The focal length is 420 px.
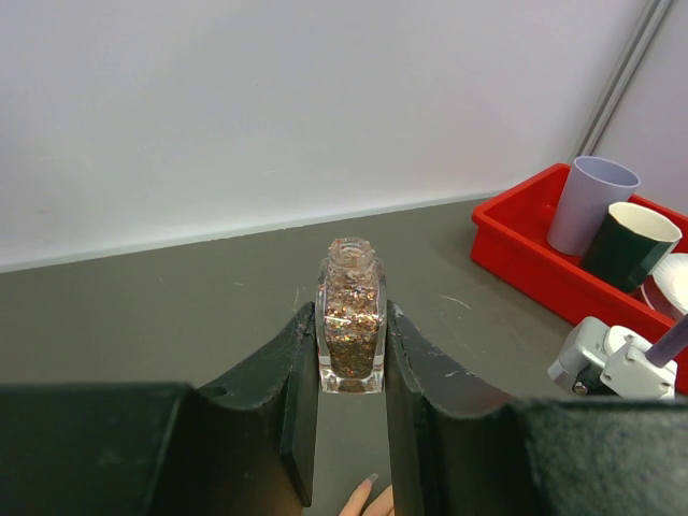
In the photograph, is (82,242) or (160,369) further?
(82,242)

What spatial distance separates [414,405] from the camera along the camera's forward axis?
2.60 inches

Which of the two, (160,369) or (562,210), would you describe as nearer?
(160,369)

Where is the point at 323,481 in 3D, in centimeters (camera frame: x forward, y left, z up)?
(33.4, 2.1, -17.8)

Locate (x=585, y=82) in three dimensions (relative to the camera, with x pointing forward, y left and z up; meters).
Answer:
(0.732, -0.416, 0.311)

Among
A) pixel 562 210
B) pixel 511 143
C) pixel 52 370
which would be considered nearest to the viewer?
pixel 52 370

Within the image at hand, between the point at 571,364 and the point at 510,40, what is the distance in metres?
0.57

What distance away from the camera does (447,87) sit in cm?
61.4

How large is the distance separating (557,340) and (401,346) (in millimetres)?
458

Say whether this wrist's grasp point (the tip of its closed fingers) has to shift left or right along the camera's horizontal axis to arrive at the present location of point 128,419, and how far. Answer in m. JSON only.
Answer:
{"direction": "left", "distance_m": 0.018}

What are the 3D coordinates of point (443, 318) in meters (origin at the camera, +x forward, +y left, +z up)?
(0.496, -0.111, -0.071)

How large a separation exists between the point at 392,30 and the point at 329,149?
0.563 feet

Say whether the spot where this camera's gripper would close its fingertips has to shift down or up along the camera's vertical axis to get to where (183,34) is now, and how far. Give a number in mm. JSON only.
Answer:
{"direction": "up", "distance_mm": 251}

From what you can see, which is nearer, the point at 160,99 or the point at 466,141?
the point at 160,99

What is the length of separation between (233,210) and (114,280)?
7.03 inches

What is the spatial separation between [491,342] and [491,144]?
396mm

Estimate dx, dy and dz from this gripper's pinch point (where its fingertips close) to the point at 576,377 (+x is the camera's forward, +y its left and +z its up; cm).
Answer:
(4.8, -10.7, -3.7)

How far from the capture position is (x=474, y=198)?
0.77 m

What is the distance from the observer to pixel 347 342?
0.387 feet

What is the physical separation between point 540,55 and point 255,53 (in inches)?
17.79

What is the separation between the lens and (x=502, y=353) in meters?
0.47

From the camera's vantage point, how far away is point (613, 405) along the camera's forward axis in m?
0.03

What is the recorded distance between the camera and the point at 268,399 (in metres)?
0.07

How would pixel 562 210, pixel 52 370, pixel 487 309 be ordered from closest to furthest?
1. pixel 52 370
2. pixel 487 309
3. pixel 562 210

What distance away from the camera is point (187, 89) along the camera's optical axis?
0.47m

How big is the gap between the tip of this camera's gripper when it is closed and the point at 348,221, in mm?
488

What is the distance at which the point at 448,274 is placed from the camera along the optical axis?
56.3 cm
